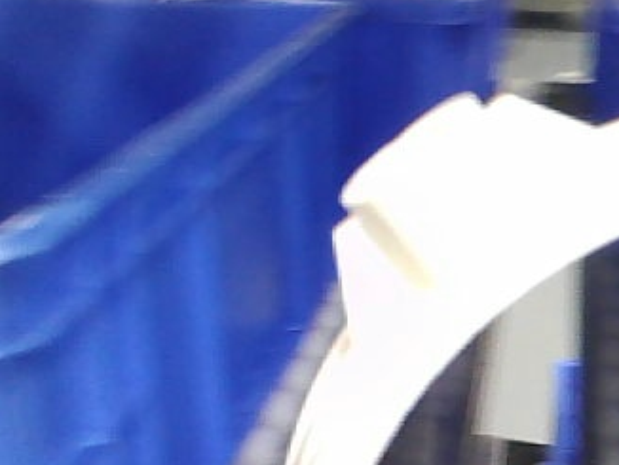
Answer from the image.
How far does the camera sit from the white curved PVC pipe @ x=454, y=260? 0.111 m.
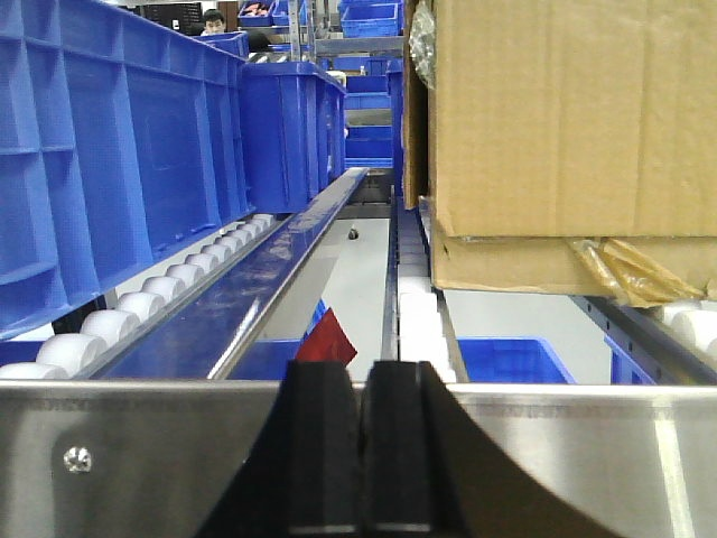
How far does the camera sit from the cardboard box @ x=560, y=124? 0.300 m.
